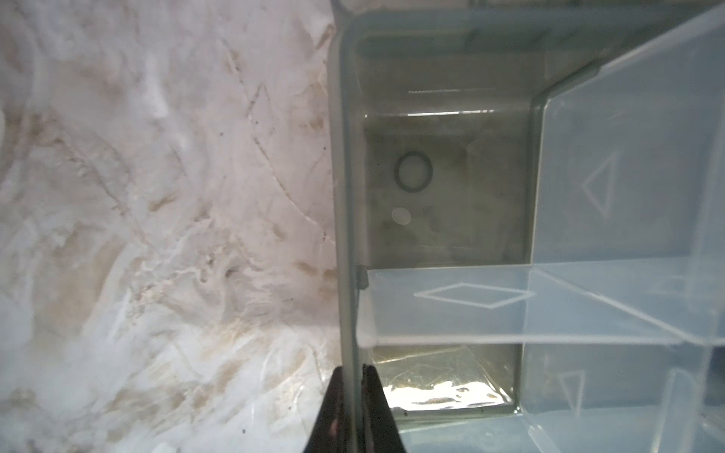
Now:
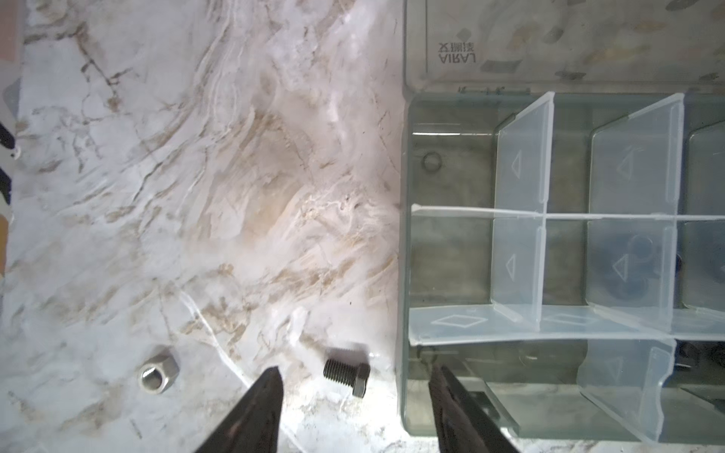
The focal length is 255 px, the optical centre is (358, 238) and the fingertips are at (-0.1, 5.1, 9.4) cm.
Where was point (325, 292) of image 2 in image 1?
[199, 418]
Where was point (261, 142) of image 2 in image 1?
[30, 170]
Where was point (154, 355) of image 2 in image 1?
out of view
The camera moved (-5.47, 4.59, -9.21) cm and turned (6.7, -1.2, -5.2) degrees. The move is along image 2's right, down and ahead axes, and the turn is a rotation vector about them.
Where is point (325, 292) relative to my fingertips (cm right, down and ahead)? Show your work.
Same point in image 1: (199, 418)
Lens distortion: small
With the camera's turn undone = (199, 418) rotated by (-6.7, 1.2, 5.2) degrees = (174, 447)
Shift in y = 447 − 292 = 155 px
Pixels from centre = 447 − 238 = 209 px
Depth = (focal length × move down − pixels from centre × move ahead) / shift = (255 × 4.59 − 209 × (-9.21)) / 155 = (1170.45 − (-1924.89)) / 155 = 3095.34 / 155 = 20.0 cm
Right of the camera ≈ -2.6 cm
Down from the camera ≈ 4.0 cm
Offset = (right, down, depth) − fingertips = (-2.6, 4.0, 20.0) − (-0.1, 5.1, 9.4) = (-2.5, -1.1, 10.6) cm
If I closed now, would that point be between the fingertips? no
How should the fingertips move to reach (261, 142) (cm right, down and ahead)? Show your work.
Same point in image 1: (30, 170)
Lens distortion: small
With the camera's turn undone = (30, 170) rotated by (-6.7, 1.2, 5.2) degrees = (59, 175)
Shift in x = 59 − 261 = -202 px
Pixels from centre = 59 − 358 = -299 px
Depth = (focal length × move right − pixels from centre × move ahead) / shift = (255 × (-5.47) − (-299) × (-9.21)) / (-202) = (-1394.85 − 2753.79) / (-202) = -4148.64 / (-202) = 20.5 cm
Right of the camera ≈ -7.8 cm
Down from the camera ≈ -7.2 cm
Offset = (right, down, depth) − fingertips = (-7.8, -7.2, 20.5) − (-0.1, 5.1, 9.4) = (-7.7, -12.3, 11.1) cm
If I closed now, would that point be between the fingertips? no
